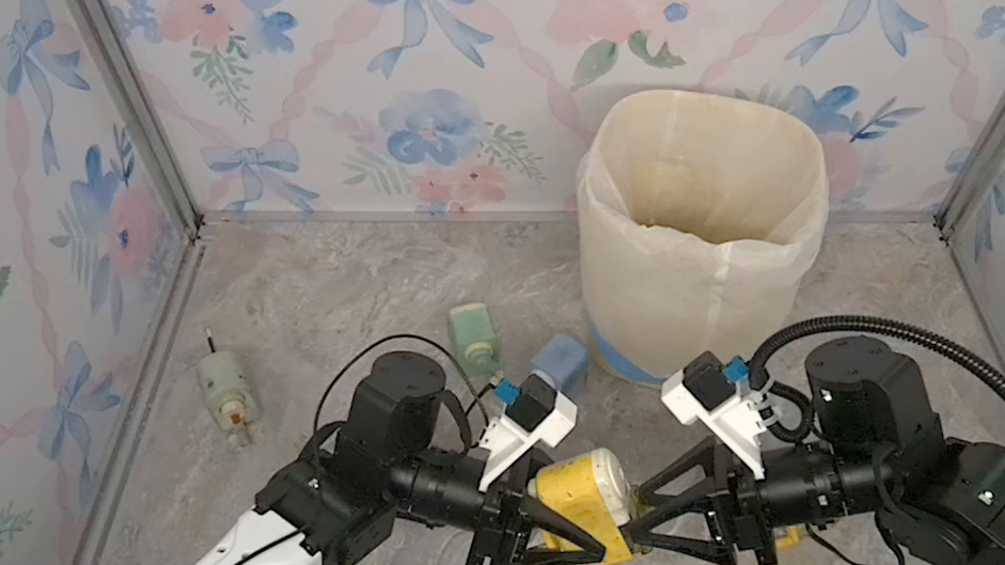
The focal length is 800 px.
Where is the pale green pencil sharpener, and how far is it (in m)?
(230, 395), 0.943 m
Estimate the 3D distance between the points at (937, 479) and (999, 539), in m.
0.055
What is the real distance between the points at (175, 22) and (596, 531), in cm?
82.7
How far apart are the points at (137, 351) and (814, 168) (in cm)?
93.4
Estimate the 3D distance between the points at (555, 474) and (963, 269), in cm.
91.2
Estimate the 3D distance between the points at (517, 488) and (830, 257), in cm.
76.4
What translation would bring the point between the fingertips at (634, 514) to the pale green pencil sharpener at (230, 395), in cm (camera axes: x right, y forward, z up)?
-43.5, 31.2, 5.6
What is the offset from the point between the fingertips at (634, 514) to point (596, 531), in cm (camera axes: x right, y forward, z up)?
-3.2, -1.6, -0.9
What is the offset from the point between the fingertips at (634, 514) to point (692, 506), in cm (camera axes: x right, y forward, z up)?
3.4, -5.5, 2.0
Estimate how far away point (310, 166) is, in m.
1.192
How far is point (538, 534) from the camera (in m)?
0.605
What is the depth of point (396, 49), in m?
1.048
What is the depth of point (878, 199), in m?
1.249
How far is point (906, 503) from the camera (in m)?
0.530
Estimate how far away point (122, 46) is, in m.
1.019
